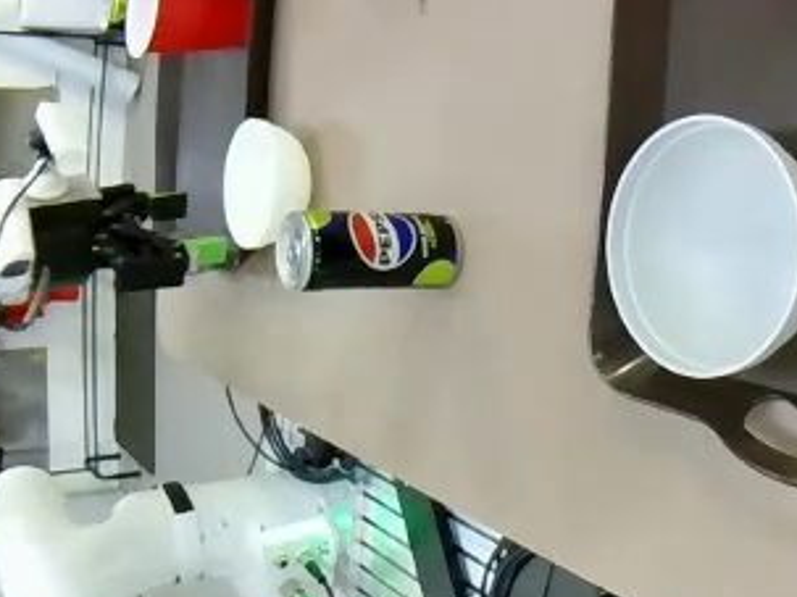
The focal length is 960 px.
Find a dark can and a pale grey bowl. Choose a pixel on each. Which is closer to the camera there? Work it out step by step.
Dark can: pixel (380, 248), depth ≈ 59.8 cm
Pale grey bowl: pixel (714, 248), depth ≈ 44.9 cm
Comparison: 44.9 < 59.8
Closer to the camera: pale grey bowl
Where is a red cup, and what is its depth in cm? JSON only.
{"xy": [188, 9], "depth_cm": 81.5}
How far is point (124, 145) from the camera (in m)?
4.016
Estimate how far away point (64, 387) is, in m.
4.132
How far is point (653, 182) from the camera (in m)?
0.439
